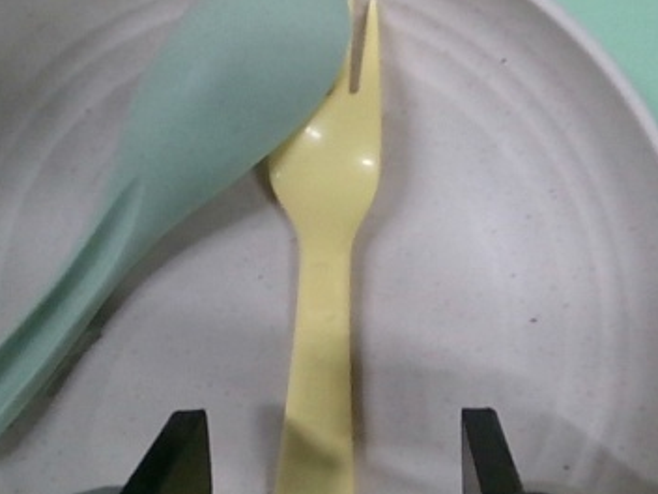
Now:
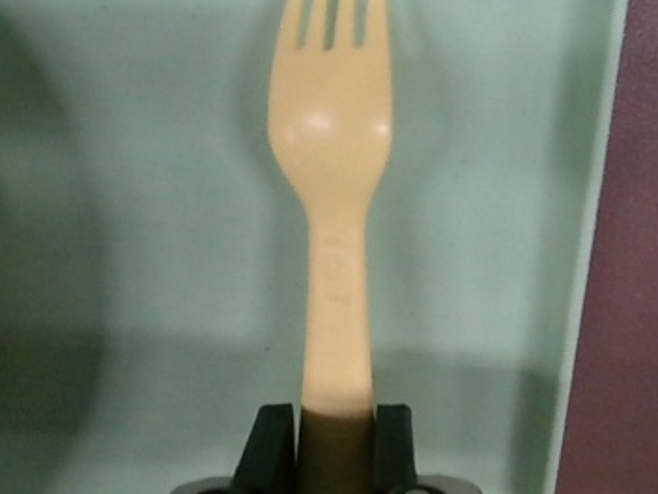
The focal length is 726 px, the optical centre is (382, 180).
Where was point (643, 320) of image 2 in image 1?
out of view
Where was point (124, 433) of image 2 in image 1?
out of view
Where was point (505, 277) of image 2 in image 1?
out of view
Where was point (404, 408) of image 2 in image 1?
on the gripper
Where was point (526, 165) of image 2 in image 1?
out of view
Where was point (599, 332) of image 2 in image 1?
out of view
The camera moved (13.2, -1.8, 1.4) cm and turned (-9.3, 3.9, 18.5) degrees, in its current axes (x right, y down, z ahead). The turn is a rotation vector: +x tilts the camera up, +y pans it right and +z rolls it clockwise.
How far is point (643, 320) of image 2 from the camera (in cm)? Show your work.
In image 1: out of view, so can't triangulate
Estimated depth ≈ 18.2 cm
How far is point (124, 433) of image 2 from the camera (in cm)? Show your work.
In image 1: out of view, so can't triangulate
Estimated depth ≈ 18.0 cm
